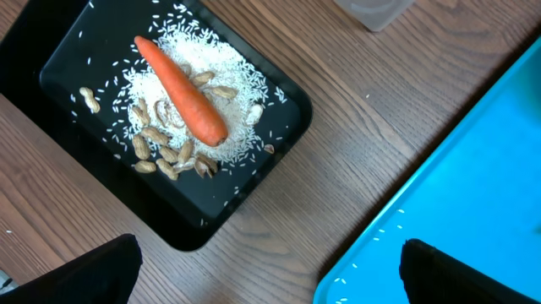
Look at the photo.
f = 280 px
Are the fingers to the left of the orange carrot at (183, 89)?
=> No.
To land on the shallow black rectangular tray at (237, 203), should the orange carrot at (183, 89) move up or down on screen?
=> Down.
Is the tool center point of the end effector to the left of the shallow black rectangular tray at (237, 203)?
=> No.
